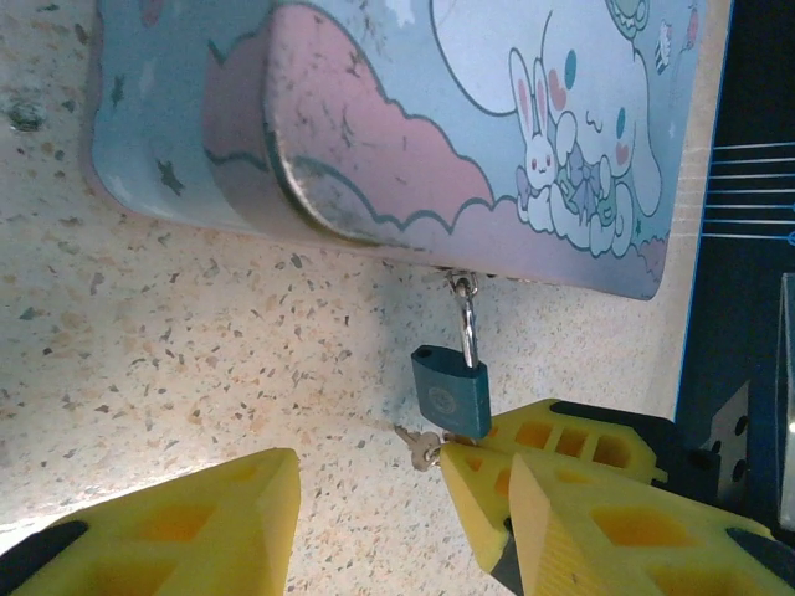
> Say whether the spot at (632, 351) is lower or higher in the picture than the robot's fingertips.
Higher
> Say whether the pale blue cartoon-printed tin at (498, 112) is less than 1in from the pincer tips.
No
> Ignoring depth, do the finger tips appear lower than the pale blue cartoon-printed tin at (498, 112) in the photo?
Yes
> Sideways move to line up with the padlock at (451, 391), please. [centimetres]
Right by 1.4cm
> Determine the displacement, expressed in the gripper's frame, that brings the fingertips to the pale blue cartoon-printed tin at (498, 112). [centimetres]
Right by 1.6cm, up by 6.3cm and forward by 2.5cm
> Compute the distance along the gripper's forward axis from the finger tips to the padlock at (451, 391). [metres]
About 0.049m
